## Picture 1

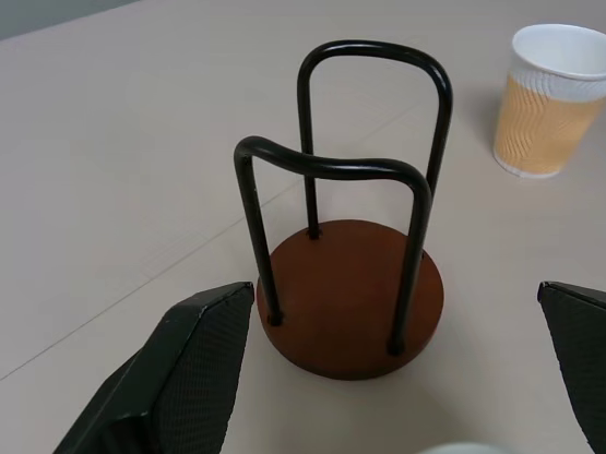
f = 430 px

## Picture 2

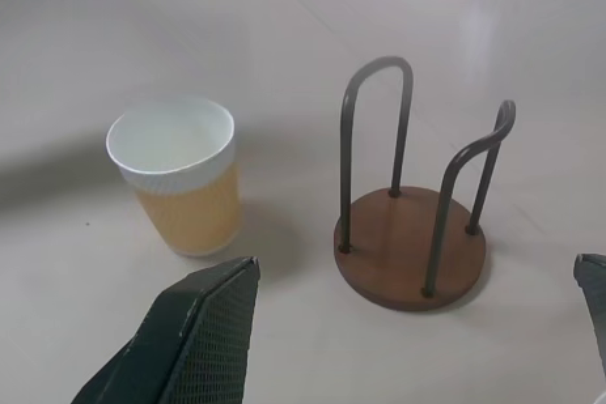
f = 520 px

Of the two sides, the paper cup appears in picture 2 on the left.
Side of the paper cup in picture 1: right.
